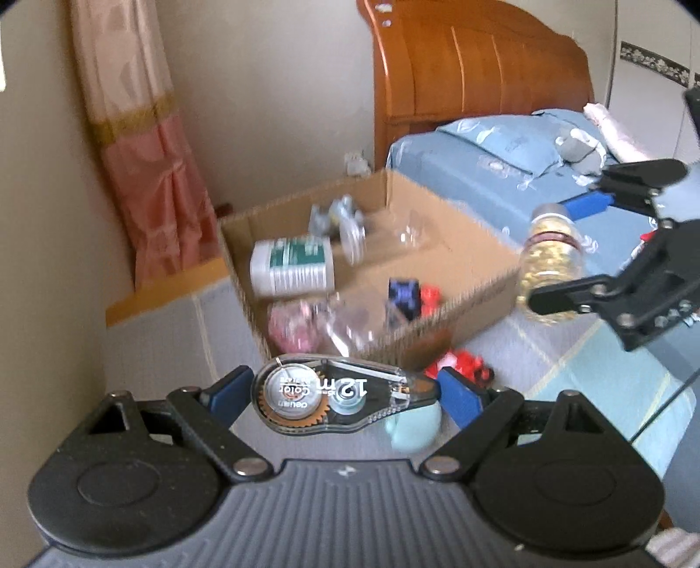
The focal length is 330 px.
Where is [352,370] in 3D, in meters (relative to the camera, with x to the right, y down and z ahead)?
(0.002, 0.034, 0.138)

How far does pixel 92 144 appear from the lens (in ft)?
1.78

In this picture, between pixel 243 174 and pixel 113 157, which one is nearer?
pixel 113 157

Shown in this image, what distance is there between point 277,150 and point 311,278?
96.9cm

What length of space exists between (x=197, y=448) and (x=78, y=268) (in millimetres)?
530

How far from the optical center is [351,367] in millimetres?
139

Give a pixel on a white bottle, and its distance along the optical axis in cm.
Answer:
(293, 269), 31.6 cm

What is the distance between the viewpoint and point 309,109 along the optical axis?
3.483ft

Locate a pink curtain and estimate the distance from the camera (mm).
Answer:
(149, 166), 641 mm

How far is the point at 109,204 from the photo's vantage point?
0.64m

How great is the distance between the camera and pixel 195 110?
0.86 meters

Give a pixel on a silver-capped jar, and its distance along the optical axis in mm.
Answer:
[551,271], 159 mm

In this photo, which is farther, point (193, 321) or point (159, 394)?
point (193, 321)

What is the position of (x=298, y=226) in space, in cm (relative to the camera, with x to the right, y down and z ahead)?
(-6.5, -8.8, 42.4)

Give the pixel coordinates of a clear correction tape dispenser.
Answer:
(341, 396)

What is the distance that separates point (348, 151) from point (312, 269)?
109.4 centimetres

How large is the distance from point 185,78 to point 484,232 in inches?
39.98

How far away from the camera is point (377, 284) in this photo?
356 mm

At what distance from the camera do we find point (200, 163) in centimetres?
99.1

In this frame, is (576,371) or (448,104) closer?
(576,371)

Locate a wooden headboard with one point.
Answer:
[473, 66]

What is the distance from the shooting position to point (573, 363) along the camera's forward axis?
283 millimetres

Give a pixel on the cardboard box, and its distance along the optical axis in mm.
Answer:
(460, 306), 252 mm
